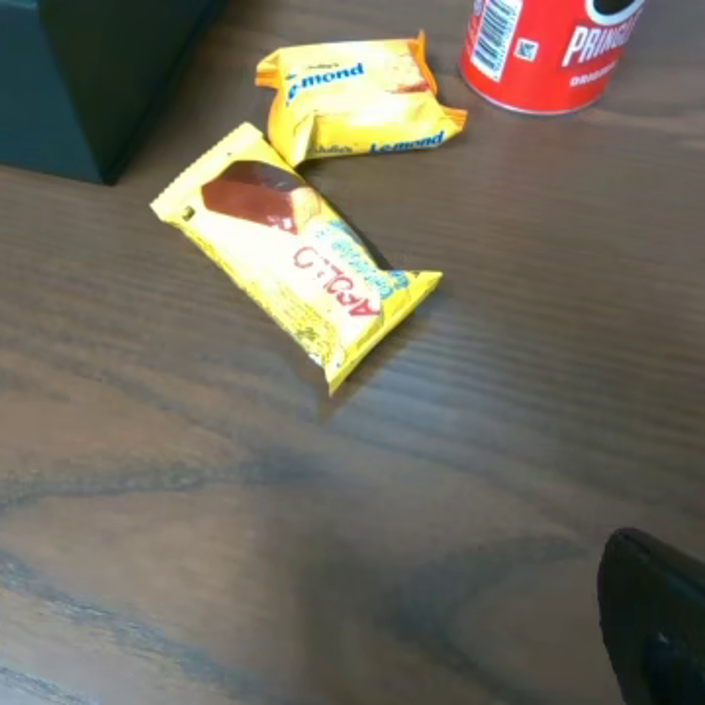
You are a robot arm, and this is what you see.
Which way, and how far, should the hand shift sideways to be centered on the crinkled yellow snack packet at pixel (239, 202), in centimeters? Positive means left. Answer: 1.7
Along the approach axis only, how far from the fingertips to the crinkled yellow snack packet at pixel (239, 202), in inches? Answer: 6.3
